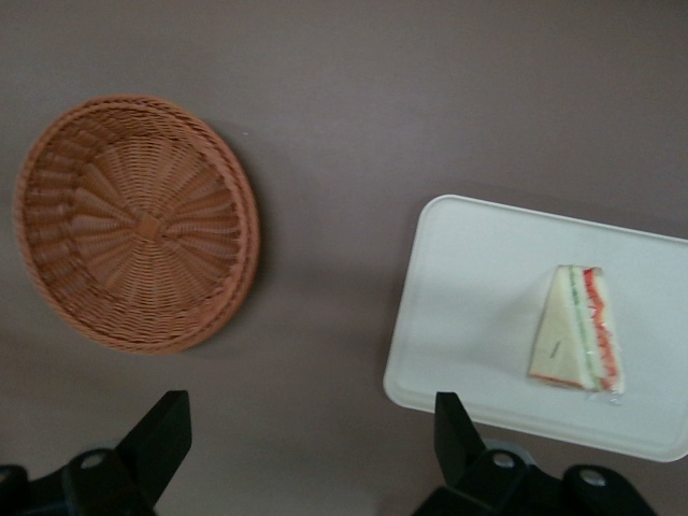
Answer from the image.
Check: the sandwich nearer than 20 cm to camera? Not visible? Then just say "None". Answer: nope
Camera distance of the spot at 231,260? Answer: Roughly 50 cm from the viewpoint.
Estimate how far from the lens the spot at 108,443 is. Answer: I'd say 58 cm.
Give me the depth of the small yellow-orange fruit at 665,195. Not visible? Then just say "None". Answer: None
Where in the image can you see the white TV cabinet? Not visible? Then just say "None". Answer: None
Find the reddish-brown wicker basket. Give the pixel, then the depth in cm. Not visible? Then just say "None". Answer: 138,223, 51 cm
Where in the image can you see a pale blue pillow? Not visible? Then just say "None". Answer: None
Find the cream tray and give the pixel. Not visible? Then just say "None". Answer: 473,280
